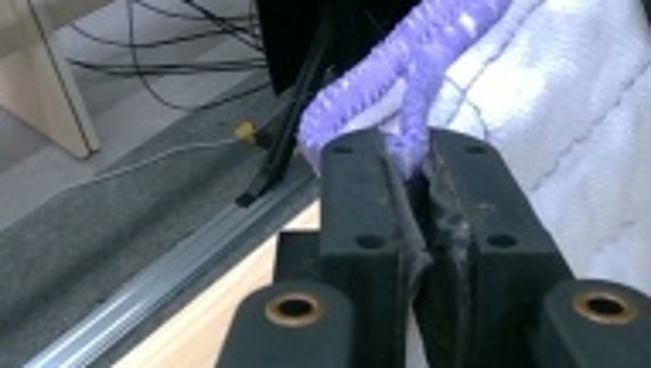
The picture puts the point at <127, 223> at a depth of 1.56 metres.
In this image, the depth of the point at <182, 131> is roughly 1.79 metres.
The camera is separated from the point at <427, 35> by 0.13 metres.
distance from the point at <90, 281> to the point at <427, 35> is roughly 1.41 metres
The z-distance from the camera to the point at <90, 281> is 1.45 metres.
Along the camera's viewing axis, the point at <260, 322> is 0.07 metres out.
